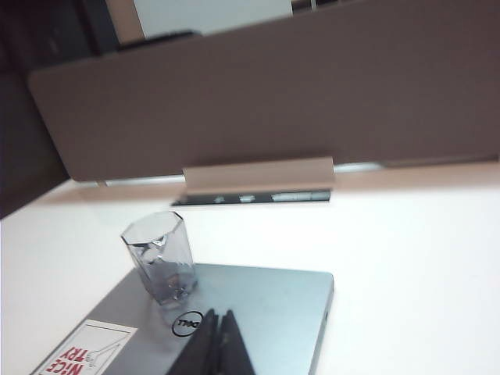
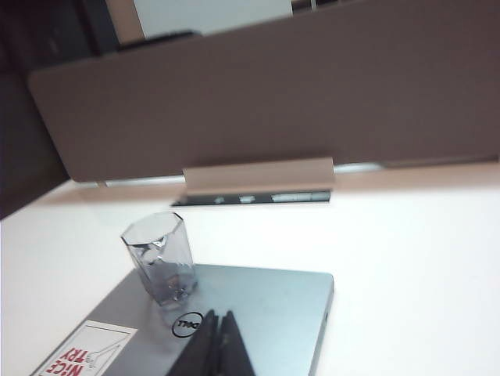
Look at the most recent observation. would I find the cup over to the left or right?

Left.

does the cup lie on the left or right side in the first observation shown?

Left.

